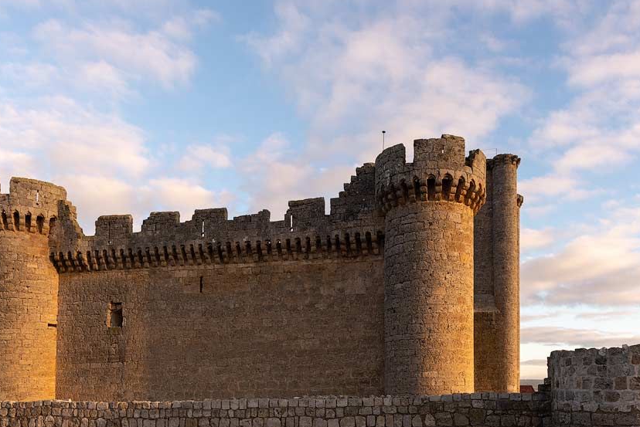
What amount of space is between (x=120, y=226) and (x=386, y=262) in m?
9.38

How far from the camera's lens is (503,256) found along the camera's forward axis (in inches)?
833

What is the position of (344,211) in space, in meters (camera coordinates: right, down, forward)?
(0.71, -0.06, 19.67)

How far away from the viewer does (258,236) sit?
20.4 meters

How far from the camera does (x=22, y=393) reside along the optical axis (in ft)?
67.6

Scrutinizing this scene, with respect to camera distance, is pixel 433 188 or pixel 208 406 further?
pixel 433 188

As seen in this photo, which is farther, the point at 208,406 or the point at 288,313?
the point at 288,313

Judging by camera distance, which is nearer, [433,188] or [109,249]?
[433,188]

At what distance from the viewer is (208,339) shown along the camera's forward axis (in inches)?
807

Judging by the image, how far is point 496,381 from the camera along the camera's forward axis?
20.1 metres

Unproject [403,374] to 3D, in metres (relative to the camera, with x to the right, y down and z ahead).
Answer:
(2.03, 3.95, 16.47)

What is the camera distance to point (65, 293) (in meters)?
22.6

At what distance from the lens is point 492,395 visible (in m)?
12.3

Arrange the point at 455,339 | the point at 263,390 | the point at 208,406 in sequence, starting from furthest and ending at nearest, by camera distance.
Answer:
the point at 263,390 > the point at 455,339 > the point at 208,406

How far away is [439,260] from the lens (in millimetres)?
16728

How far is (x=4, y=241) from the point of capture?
70.7 feet

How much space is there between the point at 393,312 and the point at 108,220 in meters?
10.6

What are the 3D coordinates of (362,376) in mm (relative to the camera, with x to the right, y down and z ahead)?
(1177, 4470, 18518)

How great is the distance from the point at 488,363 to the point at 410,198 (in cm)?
640

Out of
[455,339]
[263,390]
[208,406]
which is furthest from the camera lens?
[263,390]

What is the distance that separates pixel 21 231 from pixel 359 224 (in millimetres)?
10885

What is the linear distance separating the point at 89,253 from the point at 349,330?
906cm

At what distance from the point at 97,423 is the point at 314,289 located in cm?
734
